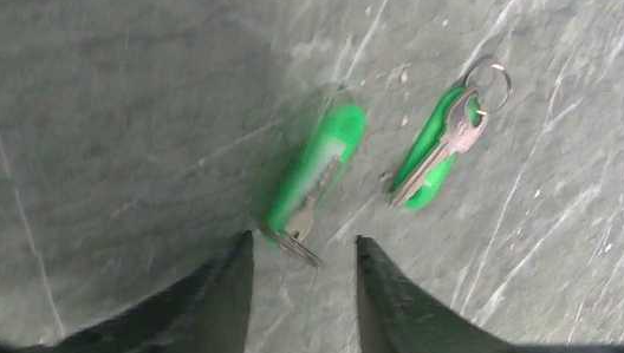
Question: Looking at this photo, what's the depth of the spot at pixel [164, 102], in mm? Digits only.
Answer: 125

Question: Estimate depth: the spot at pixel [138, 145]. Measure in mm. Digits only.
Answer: 126

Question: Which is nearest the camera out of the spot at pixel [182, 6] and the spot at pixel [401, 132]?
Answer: spot at pixel [182, 6]

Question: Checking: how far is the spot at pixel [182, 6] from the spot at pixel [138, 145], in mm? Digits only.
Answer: 35

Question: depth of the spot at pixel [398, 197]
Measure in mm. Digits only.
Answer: 182

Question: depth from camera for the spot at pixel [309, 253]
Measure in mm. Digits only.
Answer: 171

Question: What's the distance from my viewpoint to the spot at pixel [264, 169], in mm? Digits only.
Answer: 149

